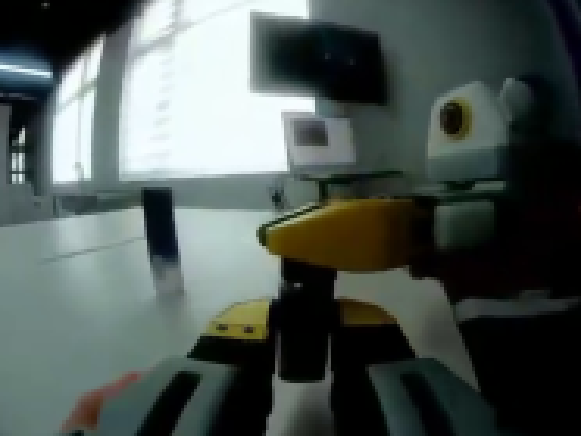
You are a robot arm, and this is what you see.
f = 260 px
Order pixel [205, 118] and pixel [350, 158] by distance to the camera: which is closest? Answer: Closer: pixel [350, 158]
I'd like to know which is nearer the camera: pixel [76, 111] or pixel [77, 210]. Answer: Pixel [77, 210], I think.
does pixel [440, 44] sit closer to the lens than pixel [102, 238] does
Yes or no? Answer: no
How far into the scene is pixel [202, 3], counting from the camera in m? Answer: 1.38 m or so.
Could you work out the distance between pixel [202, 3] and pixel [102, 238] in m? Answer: ~1.93 m
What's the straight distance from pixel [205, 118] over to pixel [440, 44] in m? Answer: Roughly 1.43 m in a straight line.
